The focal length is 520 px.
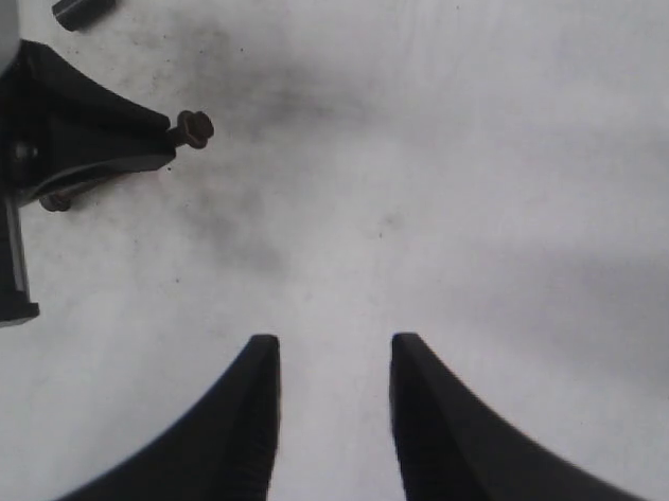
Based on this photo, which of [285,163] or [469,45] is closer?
[469,45]

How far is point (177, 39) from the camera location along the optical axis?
314mm

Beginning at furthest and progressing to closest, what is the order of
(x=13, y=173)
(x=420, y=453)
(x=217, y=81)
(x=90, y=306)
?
1. (x=90, y=306)
2. (x=217, y=81)
3. (x=13, y=173)
4. (x=420, y=453)

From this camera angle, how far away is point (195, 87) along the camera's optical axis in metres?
0.313

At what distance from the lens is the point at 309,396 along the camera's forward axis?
0.307m

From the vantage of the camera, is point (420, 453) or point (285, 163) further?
point (285, 163)

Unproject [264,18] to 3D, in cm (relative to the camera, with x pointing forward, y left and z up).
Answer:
(30.0, 4.1, 13.7)

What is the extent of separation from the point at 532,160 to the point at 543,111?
0.026m

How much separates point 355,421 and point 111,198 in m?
0.204

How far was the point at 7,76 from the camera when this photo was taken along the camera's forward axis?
19.2cm

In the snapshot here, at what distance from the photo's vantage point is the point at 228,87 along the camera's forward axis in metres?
0.308

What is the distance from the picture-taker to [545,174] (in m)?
0.269

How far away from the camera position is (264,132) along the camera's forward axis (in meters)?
0.305

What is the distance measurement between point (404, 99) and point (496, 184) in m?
0.069

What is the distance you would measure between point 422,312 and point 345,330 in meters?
0.046

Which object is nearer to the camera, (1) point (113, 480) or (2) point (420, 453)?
(1) point (113, 480)

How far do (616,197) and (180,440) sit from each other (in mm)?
254

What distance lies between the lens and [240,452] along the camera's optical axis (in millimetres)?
74

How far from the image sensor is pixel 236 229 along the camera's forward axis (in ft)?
1.024

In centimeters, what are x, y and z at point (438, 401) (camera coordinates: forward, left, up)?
(8.7, -1.7, -2.5)

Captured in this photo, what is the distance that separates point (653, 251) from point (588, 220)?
0.033 metres

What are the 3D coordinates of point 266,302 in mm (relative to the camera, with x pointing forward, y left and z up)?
(310, 40, -31)

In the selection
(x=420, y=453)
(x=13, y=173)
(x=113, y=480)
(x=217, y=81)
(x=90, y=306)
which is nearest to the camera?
(x=113, y=480)
